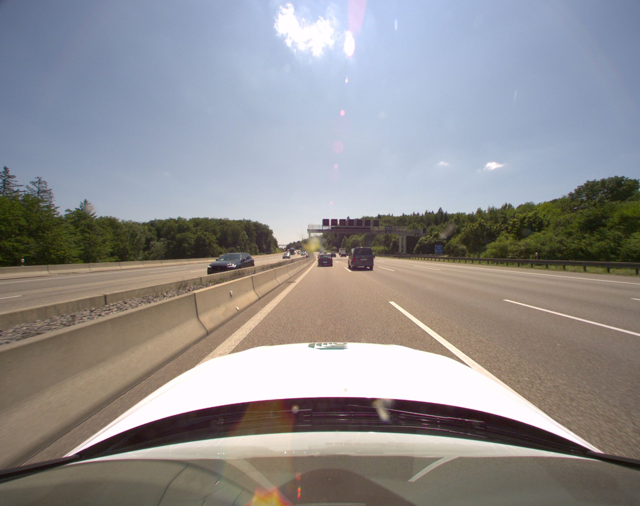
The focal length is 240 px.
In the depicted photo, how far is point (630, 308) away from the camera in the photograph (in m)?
5.91

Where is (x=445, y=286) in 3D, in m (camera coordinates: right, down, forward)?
(5.18, 1.48, 10.24)

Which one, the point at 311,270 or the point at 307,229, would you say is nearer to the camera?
the point at 311,270

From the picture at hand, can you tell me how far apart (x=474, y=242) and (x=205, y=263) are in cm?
4479

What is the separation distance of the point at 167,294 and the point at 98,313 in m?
2.12

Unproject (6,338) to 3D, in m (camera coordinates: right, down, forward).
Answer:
(-3.72, 1.00, 2.81)

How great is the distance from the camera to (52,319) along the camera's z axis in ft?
11.8

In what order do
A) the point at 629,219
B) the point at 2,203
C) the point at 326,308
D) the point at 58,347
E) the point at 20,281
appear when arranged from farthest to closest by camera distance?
the point at 2,203
the point at 629,219
the point at 20,281
the point at 326,308
the point at 58,347

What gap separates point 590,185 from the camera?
60281 mm

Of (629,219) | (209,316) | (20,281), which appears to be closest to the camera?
(209,316)

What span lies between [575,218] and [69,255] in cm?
7906

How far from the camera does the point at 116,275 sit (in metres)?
19.5

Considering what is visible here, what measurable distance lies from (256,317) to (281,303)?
1587mm

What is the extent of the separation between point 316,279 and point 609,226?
25226mm

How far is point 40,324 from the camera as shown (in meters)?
3.44

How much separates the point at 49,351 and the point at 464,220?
8896cm

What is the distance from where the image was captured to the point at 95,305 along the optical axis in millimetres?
4472

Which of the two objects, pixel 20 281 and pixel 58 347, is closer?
pixel 58 347

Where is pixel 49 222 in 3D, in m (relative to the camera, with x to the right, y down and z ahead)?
(-53.52, -5.48, 46.66)

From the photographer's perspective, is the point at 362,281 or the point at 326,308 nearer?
the point at 326,308

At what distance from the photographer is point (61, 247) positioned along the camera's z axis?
152ft

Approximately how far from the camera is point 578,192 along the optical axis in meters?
63.4

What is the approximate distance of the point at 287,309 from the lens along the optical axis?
661 cm
